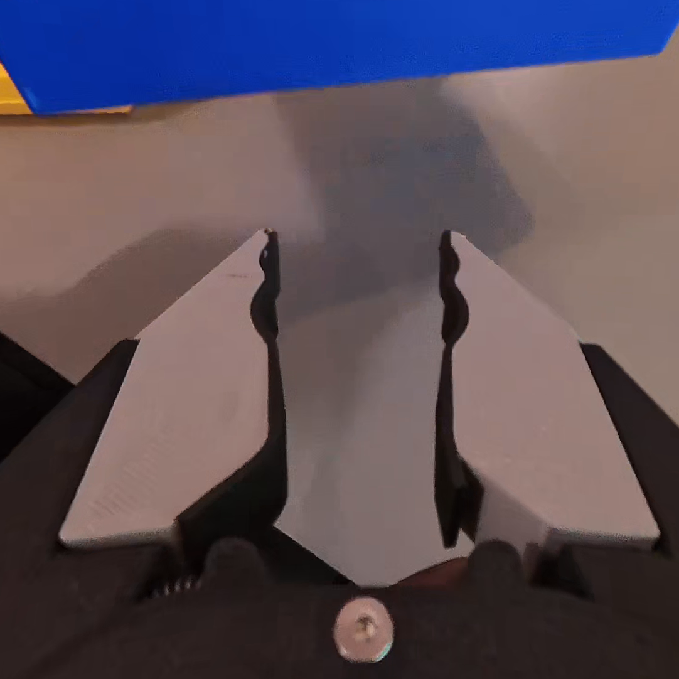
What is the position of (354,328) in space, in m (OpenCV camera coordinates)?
(0.010, -0.009, 0.286)

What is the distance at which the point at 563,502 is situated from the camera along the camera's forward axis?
0.067 metres

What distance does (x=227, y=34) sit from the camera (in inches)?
6.46

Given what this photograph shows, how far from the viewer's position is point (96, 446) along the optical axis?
3.01 inches

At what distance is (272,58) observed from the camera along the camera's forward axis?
0.176 metres

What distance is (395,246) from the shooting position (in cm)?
30.8

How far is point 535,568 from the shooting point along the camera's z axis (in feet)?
0.224

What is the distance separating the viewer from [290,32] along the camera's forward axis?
0.170 meters

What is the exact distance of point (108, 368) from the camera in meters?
0.089

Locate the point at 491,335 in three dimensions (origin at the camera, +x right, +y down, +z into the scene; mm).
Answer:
(29, -2, 94)

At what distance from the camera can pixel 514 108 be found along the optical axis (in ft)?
1.146
